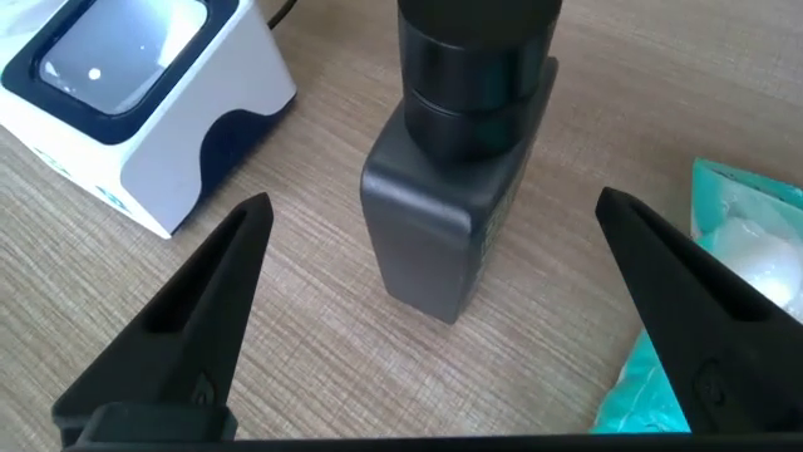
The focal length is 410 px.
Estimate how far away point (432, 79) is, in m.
0.083
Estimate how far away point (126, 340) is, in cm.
7.3
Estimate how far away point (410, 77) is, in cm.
8.7
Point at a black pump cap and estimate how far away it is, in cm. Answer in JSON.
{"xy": [472, 42], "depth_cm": 7.5}
